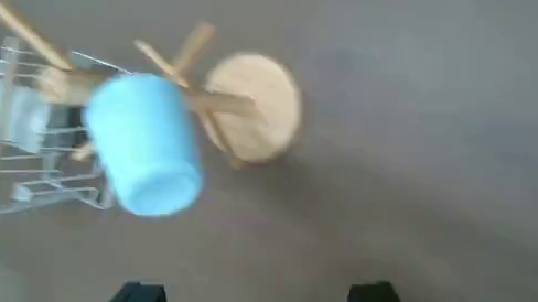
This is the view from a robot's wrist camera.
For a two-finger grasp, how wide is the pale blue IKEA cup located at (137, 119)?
My estimate is 7 cm.
